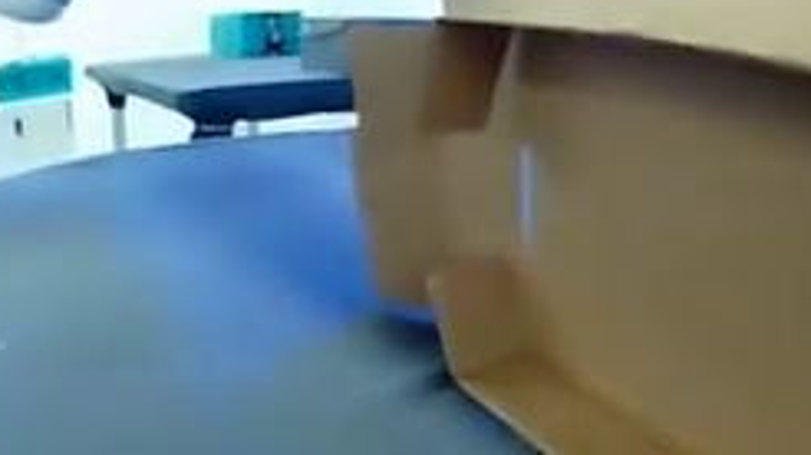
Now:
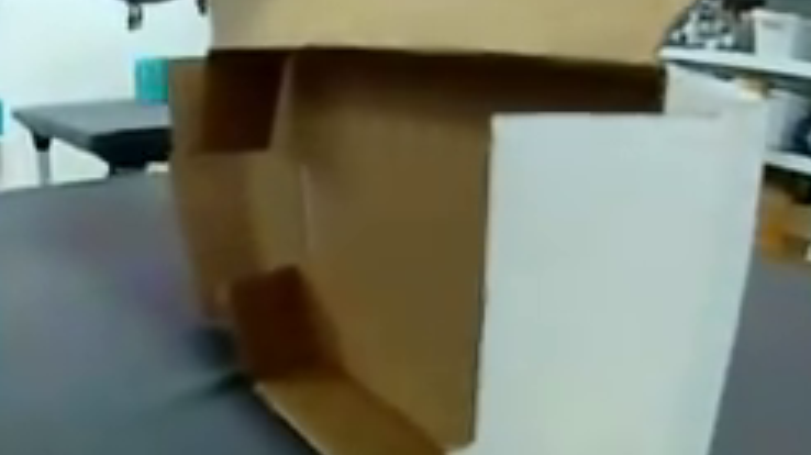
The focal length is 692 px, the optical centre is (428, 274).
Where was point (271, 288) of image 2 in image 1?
[485, 280]
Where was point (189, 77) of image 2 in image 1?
[395, 48]
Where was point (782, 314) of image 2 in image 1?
out of view
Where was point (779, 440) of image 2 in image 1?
out of view
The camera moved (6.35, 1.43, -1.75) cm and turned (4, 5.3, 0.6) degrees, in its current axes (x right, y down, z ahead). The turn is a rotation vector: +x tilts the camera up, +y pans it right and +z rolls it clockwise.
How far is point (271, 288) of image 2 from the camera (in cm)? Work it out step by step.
Match in image 1: (485, 280)
Lens distortion: small
Corrected for the turn = (485, 280) rotated by (-4, -5.3, -0.6) degrees = (421, 328)
Disparity in x = 421 - 271 = 150 px
Pixels from centre = 421 - 428 = -7 px
Depth = (focal length · move right - pixels from centre · move ahead) / disparity = (692 · 6.35 - (-7) · (-1.75)) / 150 = (4394.2 - 12.25) / 150 = 4381.95 / 150 = 29.2 cm
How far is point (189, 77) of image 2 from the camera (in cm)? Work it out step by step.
Match in image 1: (395, 48)
Lens distortion: too large to triangulate
Estimated depth ≈ 28.4 cm
